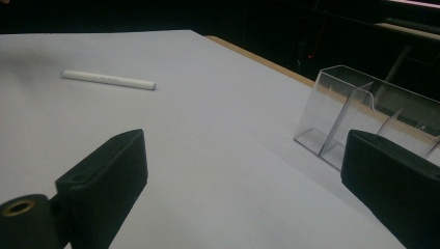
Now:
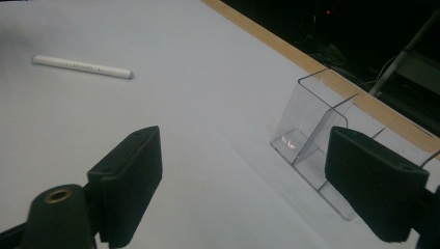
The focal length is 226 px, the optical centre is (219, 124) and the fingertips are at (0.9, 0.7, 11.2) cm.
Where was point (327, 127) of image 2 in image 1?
[348, 115]
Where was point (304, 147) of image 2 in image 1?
[326, 142]
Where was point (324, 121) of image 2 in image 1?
[344, 112]
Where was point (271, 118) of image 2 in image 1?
[289, 121]
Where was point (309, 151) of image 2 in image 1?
[332, 145]
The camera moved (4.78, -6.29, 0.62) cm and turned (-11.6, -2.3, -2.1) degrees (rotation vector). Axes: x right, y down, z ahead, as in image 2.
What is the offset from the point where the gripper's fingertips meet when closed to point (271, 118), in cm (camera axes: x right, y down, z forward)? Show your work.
Same point in image 1: (289, 121)
Lens distortion: small
Without the rotation = (289, 121) rotated by (11.6, 2.3, 2.1) degrees = (302, 77)
Disparity in y = 77 - 118 = -41 px
Pixels from centre = 77 - 124 = -47 px
Depth = (focal length * move down - pixels from centre * move ahead) / disparity = (226 * (-6.29) - (-47) * 0.62) / (-41) = (-1421.54 - (-29.14)) / (-41) = -1392.4 / (-41) = 34.0 cm
Right of the camera = (x - centre x) * depth / focal length = (271 - 219) * 34.0 / 226 = 7.8 cm
Down from the camera = (y - centre y) * depth / focal length = (118 - 124) * 34.0 / 226 = -0.9 cm
Offset = (right, down, depth) - fingertips = (7.8, -0.9, 34.0) - (0.9, 0.7, 11.2) = (6.9, -1.6, 22.8) cm
Between the fingers? no
